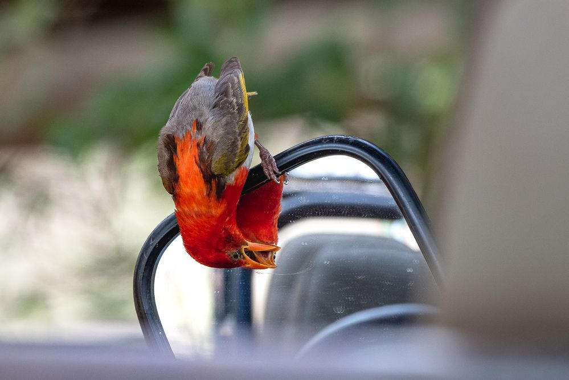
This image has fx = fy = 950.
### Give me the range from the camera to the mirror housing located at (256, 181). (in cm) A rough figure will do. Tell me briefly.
Measured from the camera, the mirror housing located at (256, 181) is 54 cm away.

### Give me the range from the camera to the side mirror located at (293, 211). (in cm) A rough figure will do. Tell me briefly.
Measured from the camera, the side mirror located at (293, 211) is 53 cm away.

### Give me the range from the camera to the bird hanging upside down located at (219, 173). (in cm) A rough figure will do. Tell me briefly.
Measured from the camera, the bird hanging upside down located at (219, 173) is 56 cm away.

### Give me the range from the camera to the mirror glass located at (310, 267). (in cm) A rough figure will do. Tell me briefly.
Measured from the camera, the mirror glass located at (310, 267) is 54 cm away.

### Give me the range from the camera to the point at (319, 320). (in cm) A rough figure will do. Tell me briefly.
Measured from the camera, the point at (319, 320) is 56 cm away.

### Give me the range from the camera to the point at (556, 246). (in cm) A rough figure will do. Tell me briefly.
Measured from the camera, the point at (556, 246) is 44 cm away.

